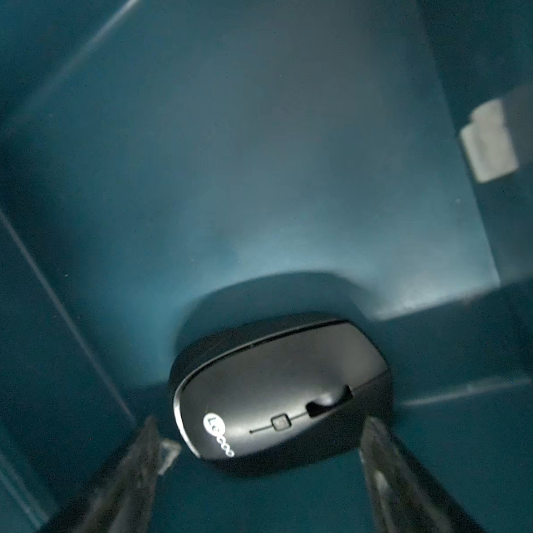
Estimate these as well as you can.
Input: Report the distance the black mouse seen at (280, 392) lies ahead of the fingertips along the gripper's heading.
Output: 2.4 centimetres
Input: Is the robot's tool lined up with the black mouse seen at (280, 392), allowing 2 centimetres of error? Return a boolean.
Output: true
